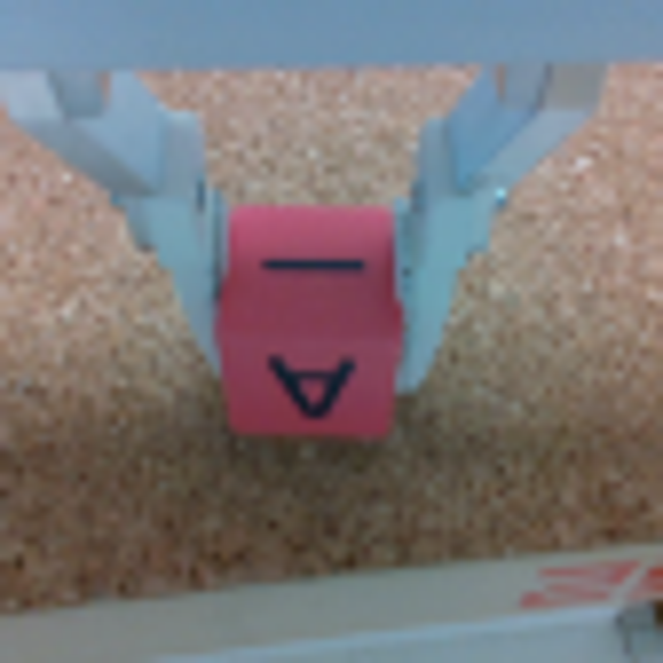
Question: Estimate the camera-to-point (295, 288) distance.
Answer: around 17.2 cm

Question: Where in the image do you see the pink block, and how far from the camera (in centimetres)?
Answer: (319, 327), 16.7 cm

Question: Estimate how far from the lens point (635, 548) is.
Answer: around 18.2 cm

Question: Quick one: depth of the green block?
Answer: not in the image

